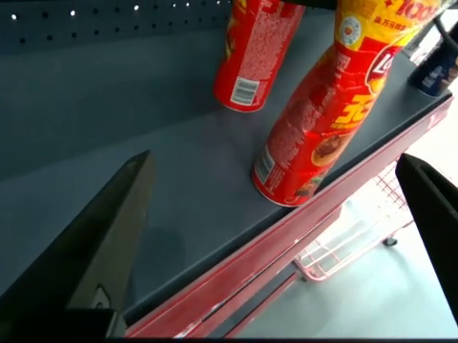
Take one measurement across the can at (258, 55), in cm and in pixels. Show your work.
Real size ≈ 6.1 cm
Opposite edges: (225, 47), (281, 61)
Size in pixels = sqrt((281 - 225)^2 + (61 - 47)^2) = 58 px
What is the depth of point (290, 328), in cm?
113.4
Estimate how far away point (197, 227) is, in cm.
25.3
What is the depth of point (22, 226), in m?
0.213
